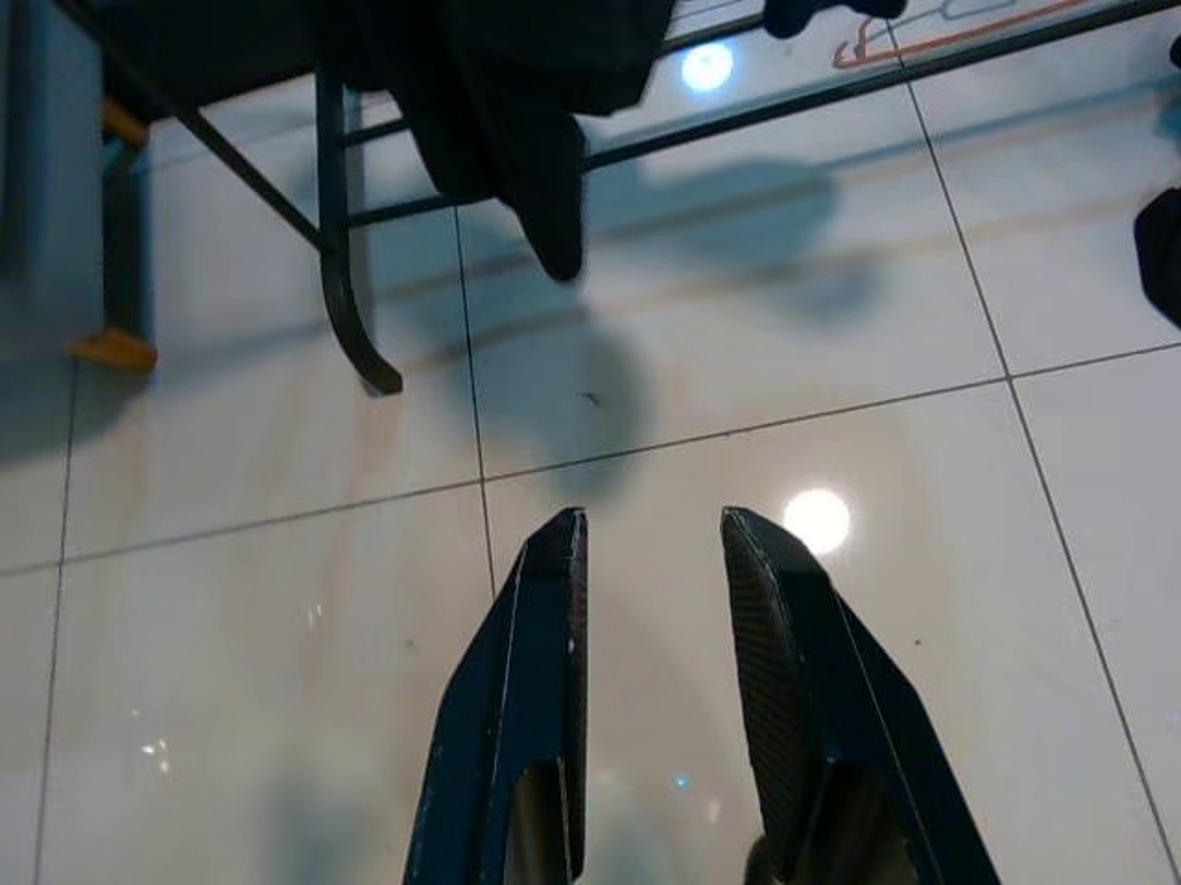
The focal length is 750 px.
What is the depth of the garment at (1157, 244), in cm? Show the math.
Real span ≈ 11.6 cm
Edges: (1157, 196), (1157, 308)
Apparent span = 308 − 196 = 112 px
Distance from the camera = focal length × real span / apparent span = 750 × 11.6 / 112 = 77.7 cm
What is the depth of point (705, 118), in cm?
91.7
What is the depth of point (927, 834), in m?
0.064
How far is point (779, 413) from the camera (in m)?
0.805
